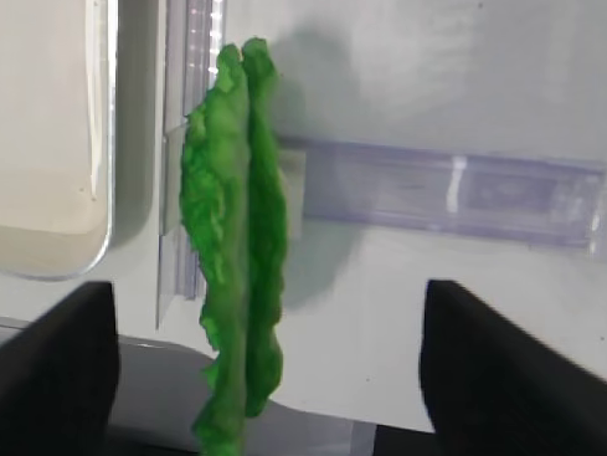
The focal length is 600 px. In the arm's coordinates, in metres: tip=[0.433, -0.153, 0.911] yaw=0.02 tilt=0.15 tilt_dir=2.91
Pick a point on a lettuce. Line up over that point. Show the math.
Lettuce: at (232, 254)
Going straight down, the gripper lands at: (289, 244)
Gap right in the picture ≈ -0.011 m
Gap up in the picture ≈ 0.007 m
Picture right, in the arm's axes = (cos(yaw), sin(yaw)) = (cos(0.02), sin(0.02)) = (1.000, 0.020)
Picture up, in the arm's axes = (-sin(yaw), cos(yaw)) = (-0.020, 1.000)
Move = gap right × picture right + gap up × picture up = -0.011 × (1.000, 0.020) + 0.007 × (-0.020, 1.000) = (-0.011, 0.007) m
Goal = tip + move = (0.433, -0.153) + (-0.011, 0.007) = (0.422, -0.146) m
Distance to move = √((-0.011)² + 0.007²) = 0.013 m
Lined up to begin with (within 0.02 m)? 0.013 < 0.02, so yes
